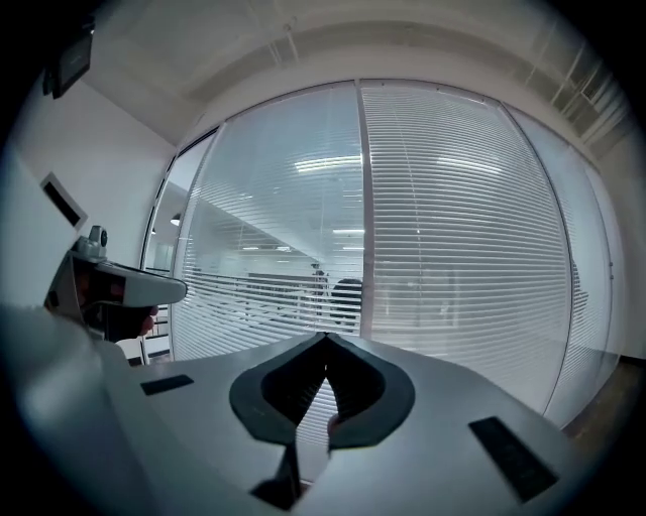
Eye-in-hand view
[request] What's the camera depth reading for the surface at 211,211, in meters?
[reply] 0.659
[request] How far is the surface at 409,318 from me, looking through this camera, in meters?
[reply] 0.383
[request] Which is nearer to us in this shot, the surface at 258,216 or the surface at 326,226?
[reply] surface at 326,226
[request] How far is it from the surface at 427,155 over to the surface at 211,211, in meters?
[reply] 0.994
